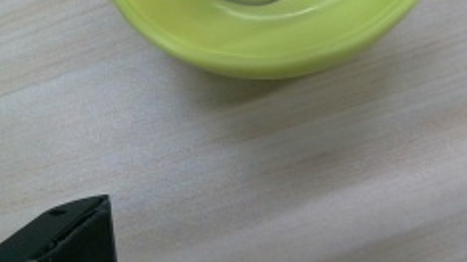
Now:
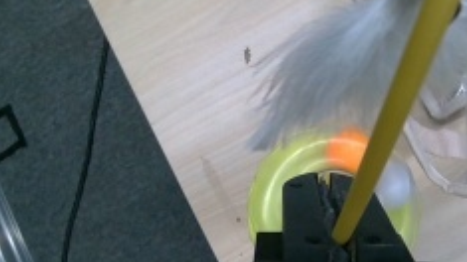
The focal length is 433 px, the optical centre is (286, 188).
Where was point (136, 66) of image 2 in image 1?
out of view
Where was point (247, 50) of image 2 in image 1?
out of view
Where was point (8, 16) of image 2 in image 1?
out of view
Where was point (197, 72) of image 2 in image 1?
out of view
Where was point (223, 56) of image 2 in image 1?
out of view
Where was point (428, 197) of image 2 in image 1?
out of view
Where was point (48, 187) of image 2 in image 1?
out of view
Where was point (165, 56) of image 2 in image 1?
out of view
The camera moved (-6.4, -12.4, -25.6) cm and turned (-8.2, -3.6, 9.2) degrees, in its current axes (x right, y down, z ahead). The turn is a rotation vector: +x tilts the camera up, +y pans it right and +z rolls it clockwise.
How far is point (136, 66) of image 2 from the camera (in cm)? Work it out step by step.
In image 1: out of view, so can't triangulate
Depth by eye ≈ 41.0 cm
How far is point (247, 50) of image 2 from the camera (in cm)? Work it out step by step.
In image 1: out of view, so can't triangulate
Depth by eye ≈ 39.9 cm
